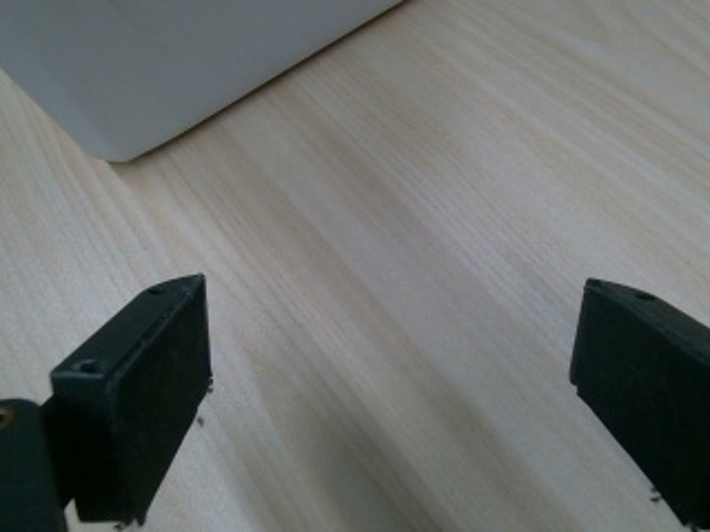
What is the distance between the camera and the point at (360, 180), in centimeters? It's 16.1 cm away.
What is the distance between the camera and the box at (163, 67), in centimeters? It's 14.0 cm away.
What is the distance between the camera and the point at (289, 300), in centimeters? It's 14.6 cm away.
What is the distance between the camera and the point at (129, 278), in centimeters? It's 15.1 cm away.
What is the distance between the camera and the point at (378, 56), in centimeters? It's 18.2 cm away.
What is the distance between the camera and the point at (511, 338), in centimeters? It's 13.9 cm away.
